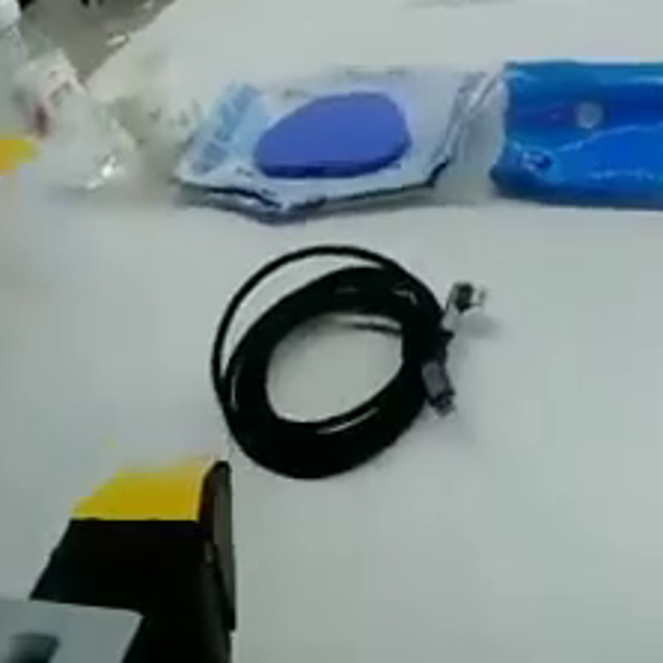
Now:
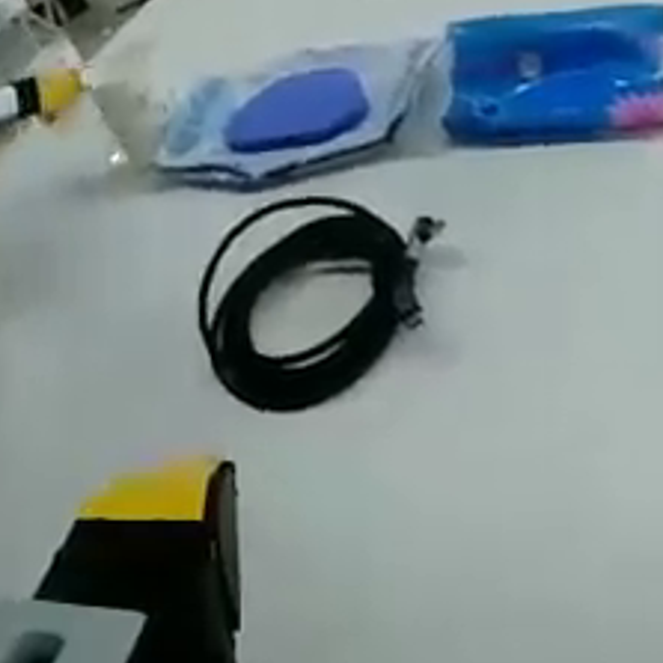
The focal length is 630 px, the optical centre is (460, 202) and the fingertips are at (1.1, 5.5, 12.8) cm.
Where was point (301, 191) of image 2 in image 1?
[331, 234]
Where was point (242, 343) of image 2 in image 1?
[257, 401]
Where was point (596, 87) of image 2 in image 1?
[658, 149]
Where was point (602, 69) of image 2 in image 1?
out of view
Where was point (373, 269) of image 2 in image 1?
[403, 333]
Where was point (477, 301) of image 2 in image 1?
[515, 381]
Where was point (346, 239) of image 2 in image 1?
[376, 293]
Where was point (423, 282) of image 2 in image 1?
[457, 356]
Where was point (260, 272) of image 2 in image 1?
[280, 319]
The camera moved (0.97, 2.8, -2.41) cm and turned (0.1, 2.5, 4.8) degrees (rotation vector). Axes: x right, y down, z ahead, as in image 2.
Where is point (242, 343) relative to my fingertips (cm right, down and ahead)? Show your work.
Match in image 1: (257, 401)
Lens distortion: large, but it has little effect on this depth
With the camera's turn undone = (257, 401) rotated by (-0.1, -2.5, -4.8) degrees = (244, 423)
Parallax in y = 423 − 343 = 80 px
Pixels from centre = 423 − 202 = 221 px
Depth = (focal length × move down − pixels from centre × move ahead) ÷ parallax = (630 × 2.8 − 221 × (-2.41)) ÷ 80 = (1764 − (-532.61)) ÷ 80 = 2296.61 ÷ 80 = 28.7 cm
Right of the camera ≈ -10.5 cm
Down from the camera ≈ 6.8 cm
From the fingertips = (right, down, depth) − fingertips = (-10.5, 6.8, 28.7) − (1.1, 5.5, 12.8) = (-11.6, 1.3, 15.9) cm
Would closing now pinch that exact spot? no
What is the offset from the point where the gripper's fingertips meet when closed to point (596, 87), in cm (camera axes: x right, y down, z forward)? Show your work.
Match in image 1: (658, 149)
Lens distortion: small
With the camera's turn undone = (658, 149) rotated by (-0.1, -2.5, -4.8) degrees = (623, 136)
Parallax in y = 136 − 87 = 49 px
Pixels from centre = 136 − 202 = -66 px
Depth = (focal length × move down − pixels from centre × move ahead) ÷ parallax = (630 × 2.8 − (-66) × (-2.41)) ÷ 49 = (1764 − 159.06) ÷ 49 = 1604.94 ÷ 49 = 32.8 cm
Right of the camera ≈ 7.2 cm
Down from the camera ≈ -6.1 cm
From the fingertips = (right, down, depth) − fingertips = (7.2, -6.1, 32.8) − (1.1, 5.5, 12.8) = (6.1, -11.6, 20.0) cm
Would closing now pinch that exact spot? no
